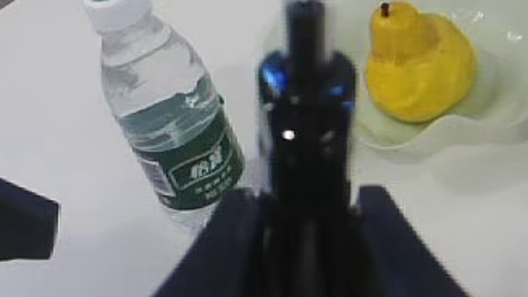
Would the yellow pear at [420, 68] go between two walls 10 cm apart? Yes
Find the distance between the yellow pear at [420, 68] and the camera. 50.1 cm
